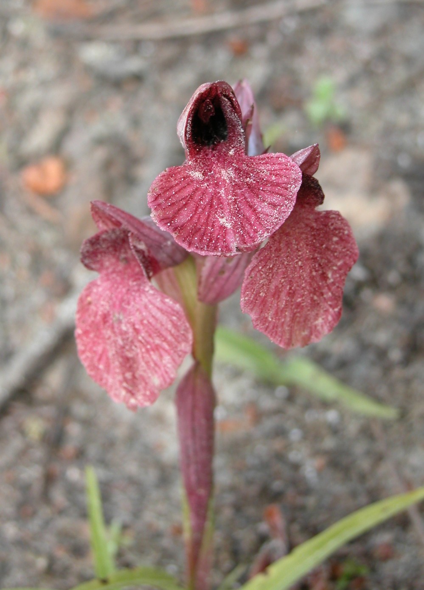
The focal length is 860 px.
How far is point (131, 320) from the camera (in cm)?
14.0
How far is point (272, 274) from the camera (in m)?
0.133
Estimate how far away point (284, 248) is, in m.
0.133
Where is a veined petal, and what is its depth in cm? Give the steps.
Location: (300, 277)
Edges: (274, 342), (315, 181)
Apparent size = √((315 − 274)² + (342 − 181)²) = 166 px
Actual size ≈ 2.6 cm
Depth = focal length × actual size / apparent size = 860 × 2.6 / 166 = 13.5 cm
